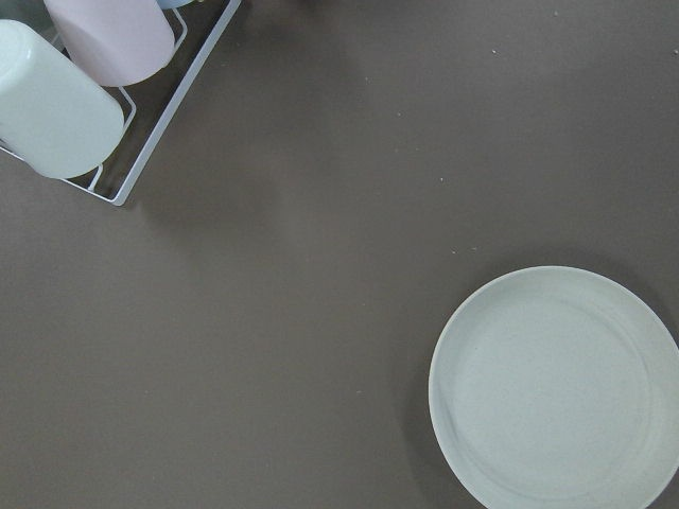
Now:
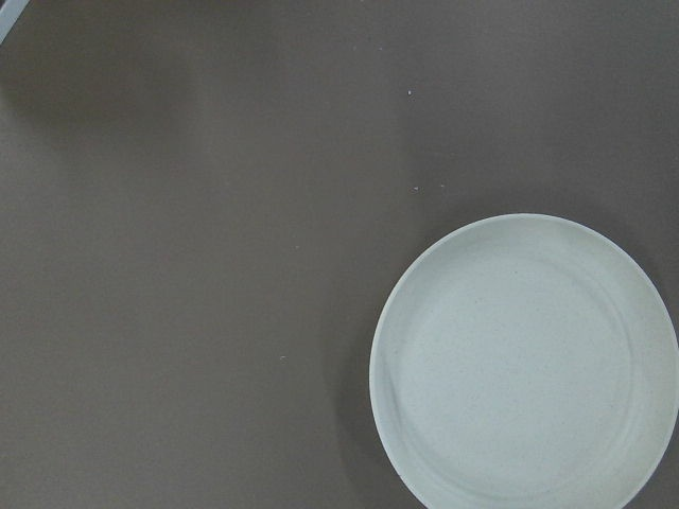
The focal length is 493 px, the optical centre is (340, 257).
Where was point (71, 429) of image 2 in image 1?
[203, 454]
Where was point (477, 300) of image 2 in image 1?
[512, 337]
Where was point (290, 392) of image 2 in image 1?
[367, 419]
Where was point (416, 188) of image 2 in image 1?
[454, 251]
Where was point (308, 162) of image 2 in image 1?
[368, 238]
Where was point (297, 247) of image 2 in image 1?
[365, 304]
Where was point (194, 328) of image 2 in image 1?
[291, 371]
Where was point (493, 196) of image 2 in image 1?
[517, 253]
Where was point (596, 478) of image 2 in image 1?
[628, 481]
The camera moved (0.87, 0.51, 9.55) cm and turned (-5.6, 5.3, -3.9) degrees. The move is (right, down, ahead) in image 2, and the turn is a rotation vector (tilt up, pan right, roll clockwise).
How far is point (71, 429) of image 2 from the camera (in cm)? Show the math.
In image 1: (203, 454)
Lens distortion: small
Corrected for the turn = (203, 454) rotated by (5.6, -5.3, 3.9) degrees = (146, 394)
Parallax in x = 146 - 71 = 75 px
Pixels from centre = 146 - 340 = -194 px
Depth = (focal length × move right - pixels from centre × move ahead) / parallax = (493 × 0.87 - (-194) × 9.55) / 75 = (428.91 - (-1852.7)) / 75 = 2281.61 / 75 = 30.4 cm
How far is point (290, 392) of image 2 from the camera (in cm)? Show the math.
In image 1: (367, 419)
Lens distortion: small
Corrected for the turn = (367, 419) rotated by (5.6, -5.3, 3.9) degrees = (312, 367)
Parallax in y = 367 - 392 = -25 px
Pixels from centre = 367 - 257 = 110 px
Depth = (focal length × move down - pixels from centre × move ahead) / parallax = (493 × 0.51 - 110 × 9.55) / (-25) = (251.43 - 1050.5) / (-25) = -799.07 / (-25) = 32.0 cm
